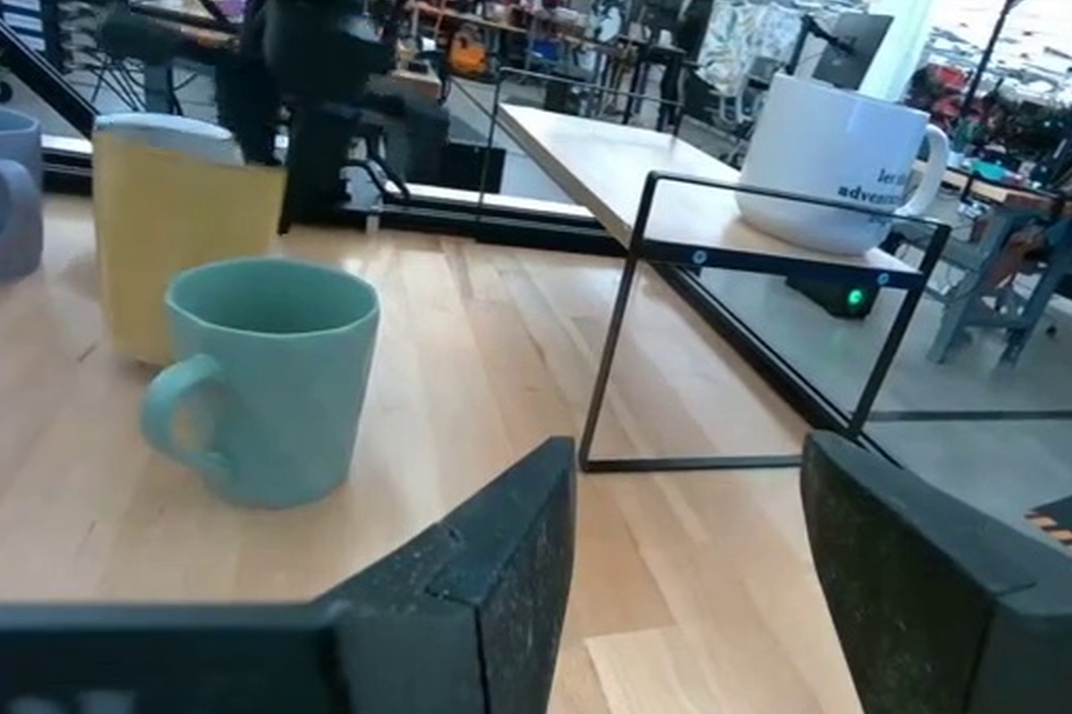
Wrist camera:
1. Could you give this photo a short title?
Mugs in a robot workshop
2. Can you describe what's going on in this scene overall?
A black two-fingered gripper reaches over a light wooden tabletop with several mugs on it. A white mug with dark lettering sits on a small raised wooden shelf with a thin black frame. Behind the table is a busy, cluttered workshop with benches and equipment.
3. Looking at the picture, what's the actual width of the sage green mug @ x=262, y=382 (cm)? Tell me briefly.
Somewhere near 8.0cm.
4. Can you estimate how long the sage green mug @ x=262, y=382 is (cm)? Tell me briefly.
Roughly 11.4cm at its longest.
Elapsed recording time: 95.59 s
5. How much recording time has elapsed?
95.59 s
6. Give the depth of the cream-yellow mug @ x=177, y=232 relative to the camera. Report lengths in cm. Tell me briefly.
That's 34.3cm.
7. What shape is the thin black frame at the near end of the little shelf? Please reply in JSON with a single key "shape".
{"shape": "four-sided, roughly rectangular"}
